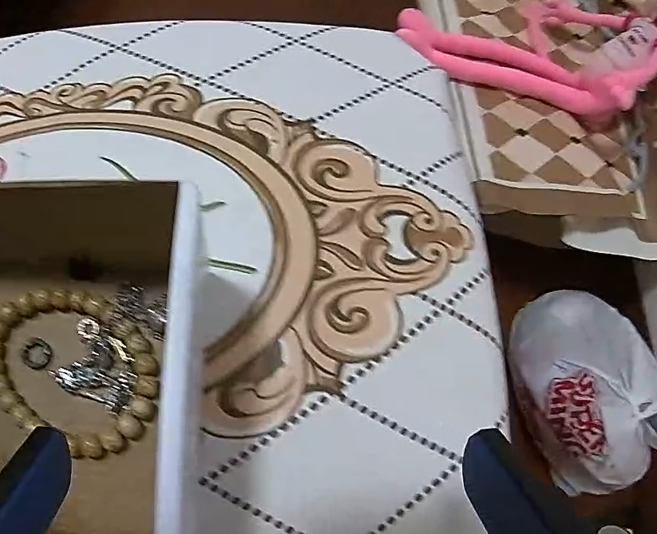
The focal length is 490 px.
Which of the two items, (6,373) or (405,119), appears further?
(405,119)

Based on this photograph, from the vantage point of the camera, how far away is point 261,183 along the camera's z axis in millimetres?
234

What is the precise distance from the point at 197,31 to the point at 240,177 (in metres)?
0.116

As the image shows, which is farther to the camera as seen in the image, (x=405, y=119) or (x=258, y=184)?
(x=405, y=119)

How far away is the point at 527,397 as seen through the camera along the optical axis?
1.961 ft

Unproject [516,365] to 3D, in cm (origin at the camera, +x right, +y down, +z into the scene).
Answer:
(25.9, 13.0, 63.2)

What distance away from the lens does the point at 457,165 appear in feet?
0.843

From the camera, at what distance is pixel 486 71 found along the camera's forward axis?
61.1 centimetres

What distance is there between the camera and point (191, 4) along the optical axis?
3.013ft

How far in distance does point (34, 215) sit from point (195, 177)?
8.8cm

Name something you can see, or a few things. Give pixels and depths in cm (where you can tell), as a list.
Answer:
- open cardboard box (182, 359): 12.4 cm
- tan bead bracelet (74, 375)
- pink plush toy (573, 48): 67.7 cm
- small ring (38, 353)
- tied white plastic bag (589, 391): 52.1 cm
- patterned table (350, 511): 18.0 cm

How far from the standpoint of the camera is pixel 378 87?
0.272 m

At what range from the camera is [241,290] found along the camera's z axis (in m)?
0.210

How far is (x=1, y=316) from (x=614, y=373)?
2.106ft

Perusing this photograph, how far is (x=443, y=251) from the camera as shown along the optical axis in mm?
233

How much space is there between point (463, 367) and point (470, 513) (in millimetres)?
65

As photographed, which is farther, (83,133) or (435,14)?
(435,14)

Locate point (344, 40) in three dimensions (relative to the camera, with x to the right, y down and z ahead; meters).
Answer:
(0.013, -0.141, 0.285)
